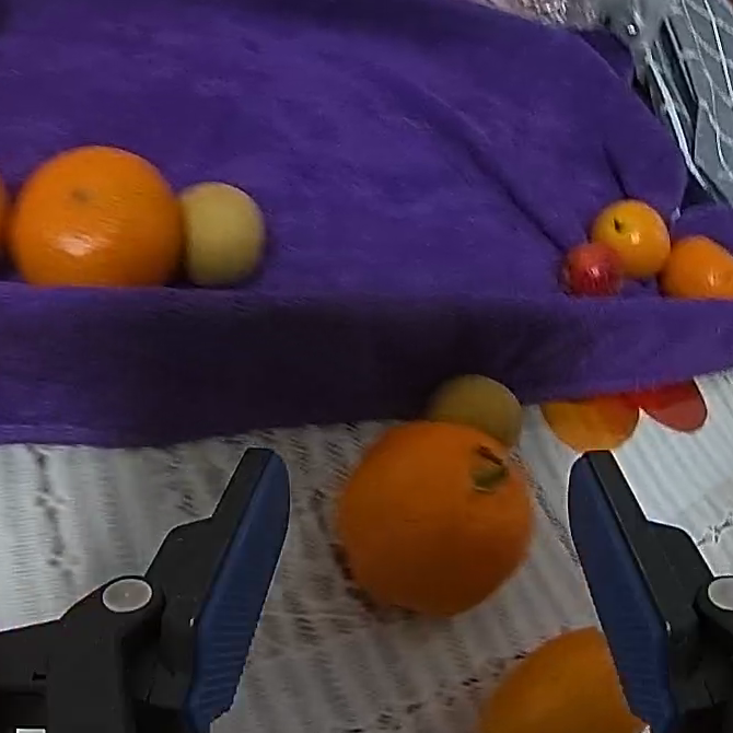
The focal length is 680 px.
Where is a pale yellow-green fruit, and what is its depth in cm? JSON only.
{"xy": [473, 400], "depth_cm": 16.6}
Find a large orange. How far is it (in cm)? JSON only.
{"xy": [96, 218], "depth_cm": 13.6}
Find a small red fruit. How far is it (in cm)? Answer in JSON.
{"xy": [594, 267], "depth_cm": 23.1}
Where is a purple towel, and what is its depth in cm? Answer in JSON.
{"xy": [425, 148], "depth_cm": 26.8}
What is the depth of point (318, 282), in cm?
19.5
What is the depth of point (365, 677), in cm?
12.7
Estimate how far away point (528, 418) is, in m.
0.20
